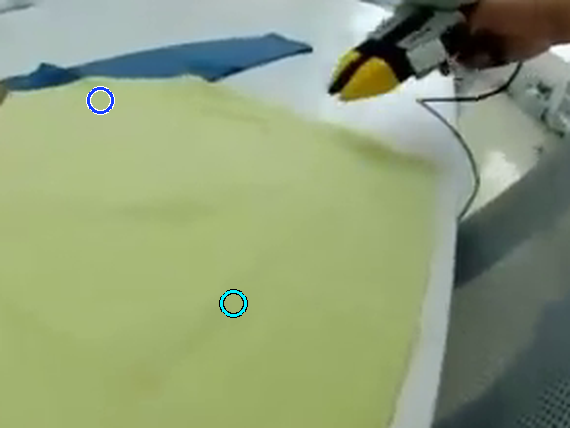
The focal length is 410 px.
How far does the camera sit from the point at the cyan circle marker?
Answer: 19.0 cm
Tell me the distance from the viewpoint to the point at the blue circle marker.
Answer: 33.4 cm
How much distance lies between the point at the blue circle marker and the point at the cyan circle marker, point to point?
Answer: 24.6 cm
